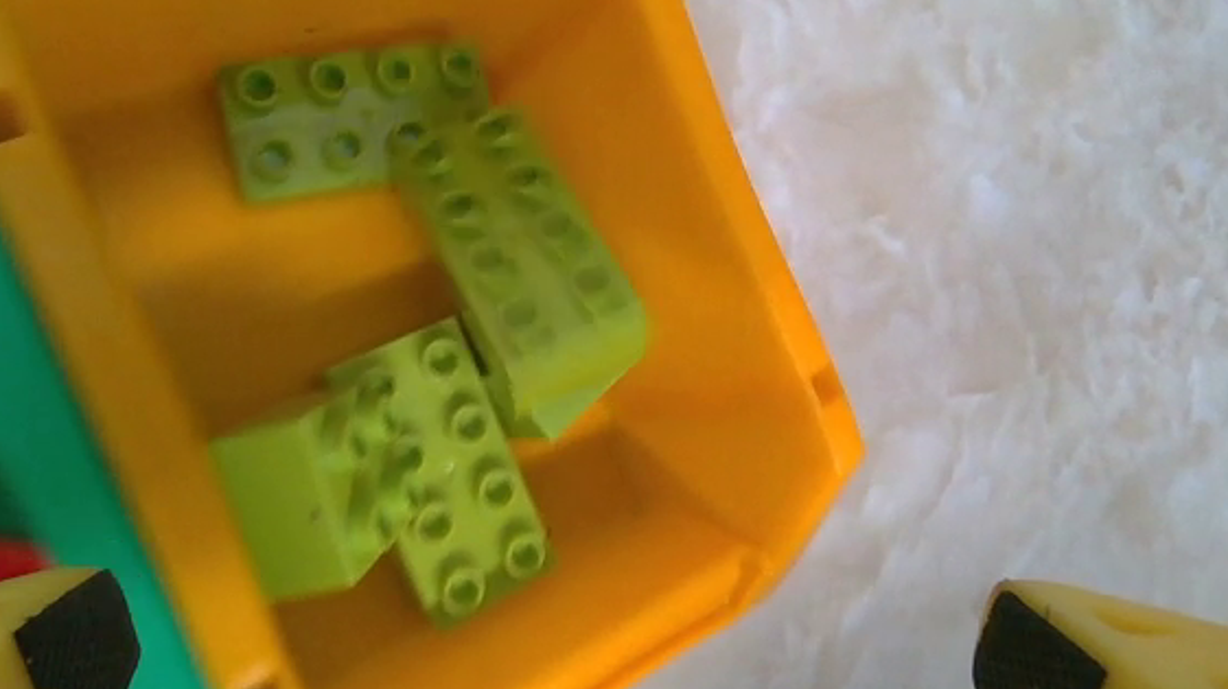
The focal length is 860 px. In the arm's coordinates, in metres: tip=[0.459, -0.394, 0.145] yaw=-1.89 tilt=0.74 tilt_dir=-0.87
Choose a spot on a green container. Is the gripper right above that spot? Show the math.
Green container: pixel (12, 386)
Spot straight below the gripper: (374, 540)
Gap right in the picture ≈ -0.058 m
Gap up in the picture ≈ 0.026 m
Picture right, in the arm's axes = (cos(yaw), sin(yaw)) = (cos(-1.89), sin(-1.89)) = (-0.314, -0.949)
Picture up, in the arm's axes = (-sin(yaw), cos(yaw)) = (0.949, -0.314)
Move = gap right * picture right + gap up * picture up = -0.058 * (-0.314, -0.949) + 0.026 * (0.949, -0.314) = (0.043, 0.047) m
New position = tip + move = (0.459, -0.394) + (0.043, 0.047) = (0.502, -0.347) m
Distance to move = sqrt(0.043^2 + 0.047^2) = 0.064 m
Lined up (within 0.02 m)? 0.064 >= 0.02, so no
